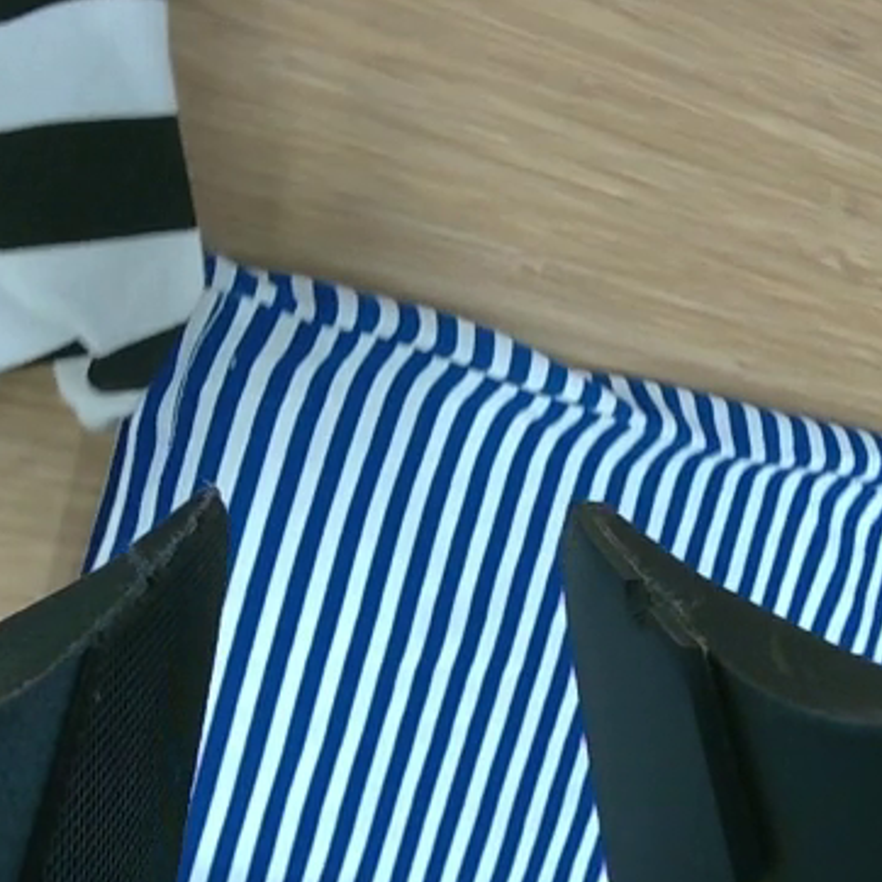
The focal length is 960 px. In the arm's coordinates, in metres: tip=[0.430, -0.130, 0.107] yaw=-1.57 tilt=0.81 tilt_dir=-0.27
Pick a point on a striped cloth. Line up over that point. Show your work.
Striped cloth: pixel (391, 822)
Going straight down, the gripper lands at: (313, 445)
Gap right in the image ≈ 0.021 m
Gap up in the image ≈ -0.103 m
Image right, in the arm's axes = (cos(yaw), sin(yaw)) = (cos(-1.57), sin(-1.57)) = (0.001, -1.000)
Image up, in the arm's axes = (-sin(yaw), cos(yaw)) = (1.000, 0.001)
Move = gap right × image right + gap up × image up = 0.021 × (0.001, -1.000) + (-0.103) × (1.000, 0.001) = (-0.103, -0.021) m
Goal = tip + move = (0.430, -0.130) + (-0.103, -0.021) = (0.327, -0.151) m
Length of the move = √((-0.103)² + (-0.021)²) = 0.105 m
Lined up before the move (within 0.02 m)? 0.105 ≥ 0.02, so no
